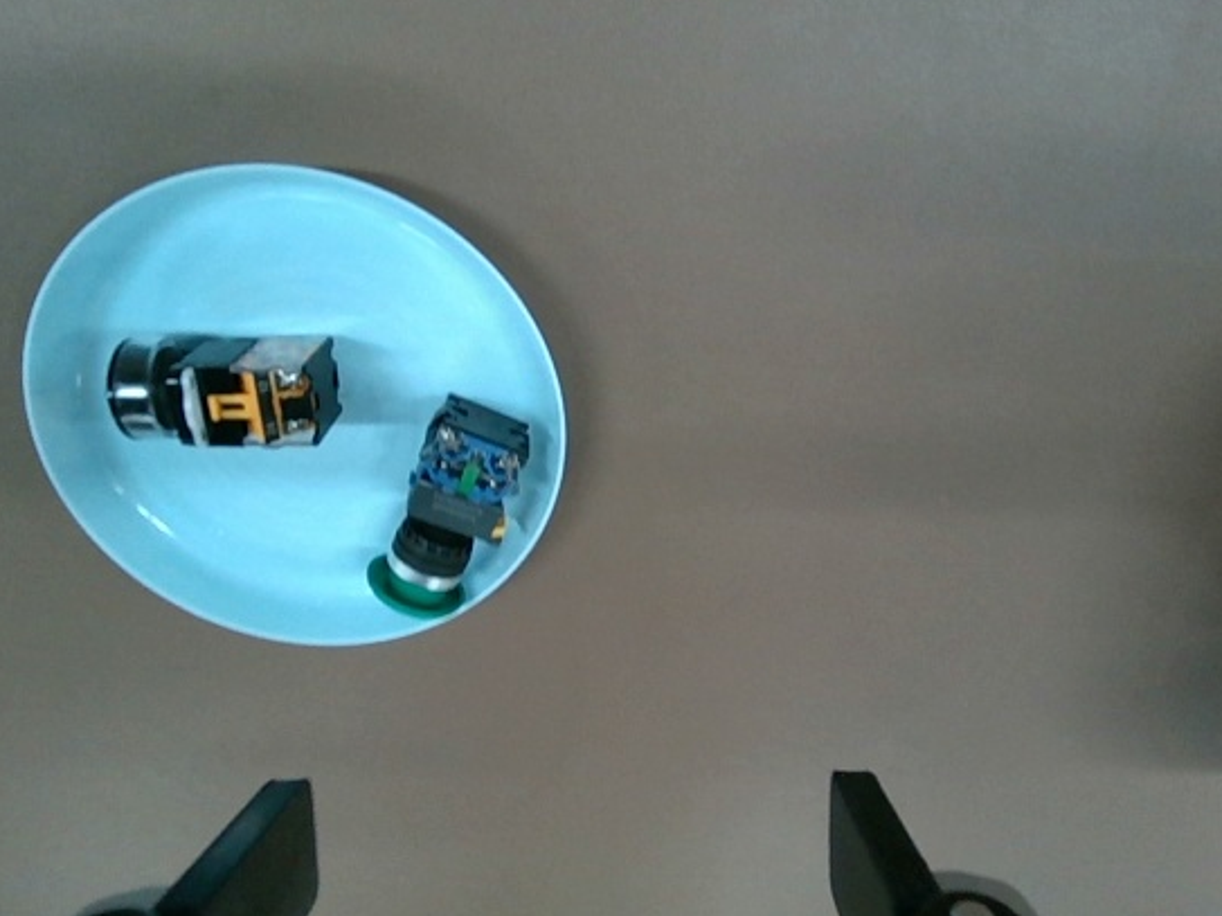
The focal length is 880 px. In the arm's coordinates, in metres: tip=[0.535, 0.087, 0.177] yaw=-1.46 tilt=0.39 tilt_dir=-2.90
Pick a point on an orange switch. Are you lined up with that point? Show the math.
Orange switch: at (232, 390)
Going straight down, the gripper lands at: (576, 400)
Error right in the image: about -0.110 m
Error up in the image: about 0.024 m
Image right, in the arm's axes = (cos(yaw), sin(yaw)) = (cos(-1.46), sin(-1.46)) = (0.111, -0.994)
Image up, in the arm's axes = (-sin(yaw), cos(yaw)) = (0.994, 0.111)
Move = error right * image right + error up * image up = -0.110 * (0.111, -0.994) + 0.024 * (0.994, 0.111) = (0.012, 0.112) m
Target = tip + move = (0.535, 0.087) + (0.012, 0.112) = (0.547, 0.199) m
Length of the move = sqrt(0.012^2 + 0.112^2) = 0.113 m
Lined up (within 0.02 m)? 0.113 >= 0.02, so no
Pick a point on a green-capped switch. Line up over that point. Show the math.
Green-capped switch: at (448, 509)
Going straight down, the gripper lands at: (576, 400)
Error right in the image: about -0.046 m
Error up in the image: about -0.026 m
Image right, in the arm's axes = (cos(yaw), sin(yaw)) = (cos(-1.46), sin(-1.46)) = (0.111, -0.994)
Image up, in the arm's axes = (-sin(yaw), cos(yaw)) = (0.994, 0.111)
Move = error right * image right + error up * image up = -0.046 * (0.111, -0.994) + (-0.026) * (0.994, 0.111) = (-0.031, 0.043) m
Target = tip + move = (0.535, 0.087) + (-0.031, 0.043) = (0.504, 0.130) m
Length of the move = sqrt((-0.031)^2 + 0.043^2) = 0.053 m
Lined up already (within 0.02 m)? 0.053 >= 0.02, so no
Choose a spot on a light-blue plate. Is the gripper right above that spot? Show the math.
Light-blue plate: at (289, 214)
Going straight down, the gripper lands at: (576, 400)
Error right in the image: about -0.093 m
Error up in the image: about 0.073 m
Image right, in the arm's axes = (cos(yaw), sin(yaw)) = (cos(-1.46), sin(-1.46)) = (0.111, -0.994)
Image up, in the arm's axes = (-sin(yaw), cos(yaw)) = (0.994, 0.111)
Move = error right * image right + error up * image up = -0.093 * (0.111, -0.994) + 0.073 * (0.994, 0.111) = (0.062, 0.101) m
Target = tip + move = (0.535, 0.087) + (0.062, 0.101) = (0.597, 0.188) m
Length of the move = sqrt(0.062^2 + 0.101^2) = 0.119 m
Lined up (within 0.02 m)? 0.119 >= 0.02, so no
